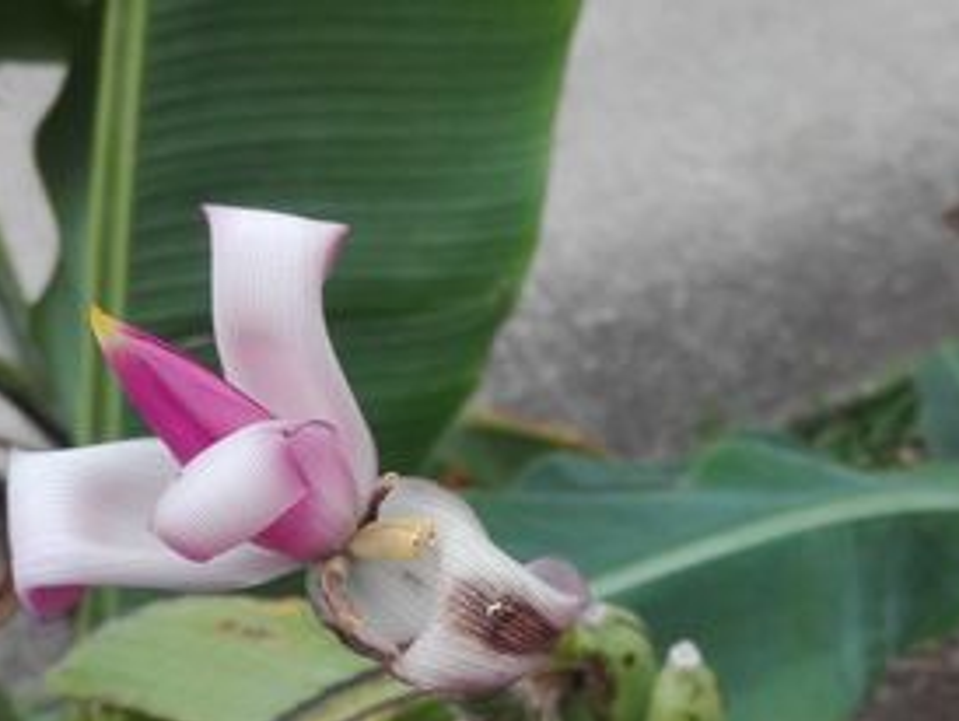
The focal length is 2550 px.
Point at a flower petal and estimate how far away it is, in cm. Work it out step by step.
Location: (285, 323)
Opposite edges: (236, 208), (362, 495)
Apparent span = sqrt((362 - 236)^2 + (495 - 208)^2) = 313 px
True span ≈ 9.0 cm
Depth = focal length * true span / apparent span = 2550 * 9.0 / 313 = 73.3 cm
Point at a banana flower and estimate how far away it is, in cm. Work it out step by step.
Location: (274, 488)
Opposite edges: (92, 327), (554, 642)
Apparent span = sqrt((554 - 92)^2 + (642 - 327)^2) = 559 px
True span ≈ 16.0 cm
Depth = focal length * true span / apparent span = 2550 * 16.0 / 559 = 73.0 cm
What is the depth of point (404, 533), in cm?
73.7
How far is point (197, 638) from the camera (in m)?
1.087
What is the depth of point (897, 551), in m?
1.276
